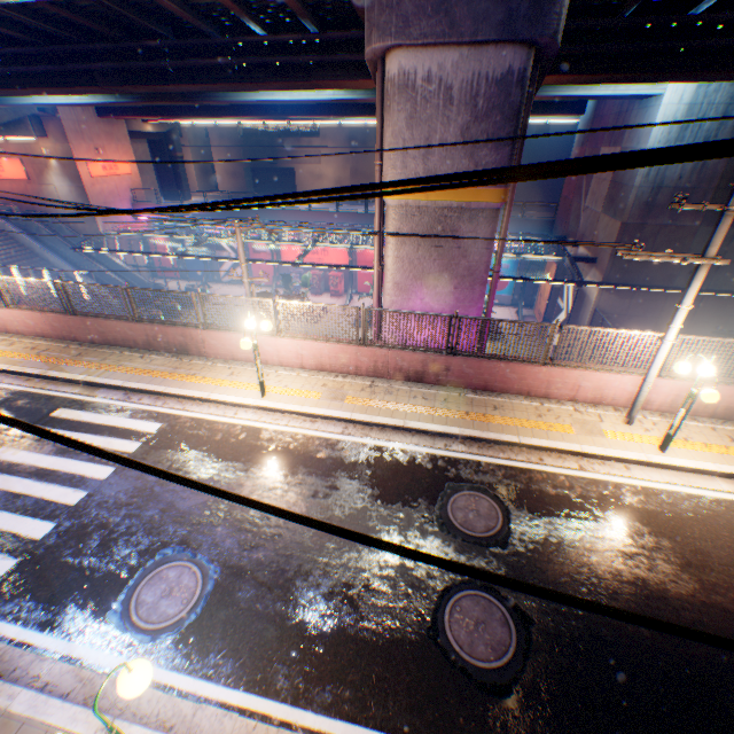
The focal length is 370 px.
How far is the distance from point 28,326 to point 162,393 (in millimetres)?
7075

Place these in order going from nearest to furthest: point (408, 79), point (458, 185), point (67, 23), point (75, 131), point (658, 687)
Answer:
point (458, 185)
point (658, 687)
point (408, 79)
point (67, 23)
point (75, 131)

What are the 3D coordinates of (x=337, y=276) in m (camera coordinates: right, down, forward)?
(-2.63, -8.10, 33.03)

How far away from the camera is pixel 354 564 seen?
6.36m

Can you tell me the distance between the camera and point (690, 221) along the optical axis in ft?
54.5

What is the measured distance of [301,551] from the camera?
6570 mm

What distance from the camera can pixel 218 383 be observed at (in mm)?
10773

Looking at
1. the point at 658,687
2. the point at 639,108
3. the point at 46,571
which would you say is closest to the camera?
the point at 658,687

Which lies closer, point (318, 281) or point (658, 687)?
point (658, 687)

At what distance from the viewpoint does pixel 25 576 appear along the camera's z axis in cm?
616

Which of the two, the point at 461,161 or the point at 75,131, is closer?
the point at 461,161

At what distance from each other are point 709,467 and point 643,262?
44.4 feet

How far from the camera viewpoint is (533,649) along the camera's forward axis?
17.4ft

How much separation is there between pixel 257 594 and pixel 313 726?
1.92 meters

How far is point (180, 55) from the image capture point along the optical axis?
12898 mm

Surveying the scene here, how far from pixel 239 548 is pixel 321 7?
1426 cm

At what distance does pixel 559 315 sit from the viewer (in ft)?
71.3

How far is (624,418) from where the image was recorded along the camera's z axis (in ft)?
30.6

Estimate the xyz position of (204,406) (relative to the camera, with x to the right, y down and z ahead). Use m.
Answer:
(-4.49, 1.09, 10.15)

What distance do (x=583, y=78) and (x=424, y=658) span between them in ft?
51.0

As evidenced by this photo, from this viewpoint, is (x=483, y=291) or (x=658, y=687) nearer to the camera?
(x=658, y=687)

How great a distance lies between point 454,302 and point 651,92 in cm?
1324

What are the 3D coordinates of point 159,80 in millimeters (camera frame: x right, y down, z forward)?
(-7580, -10477, 13438)
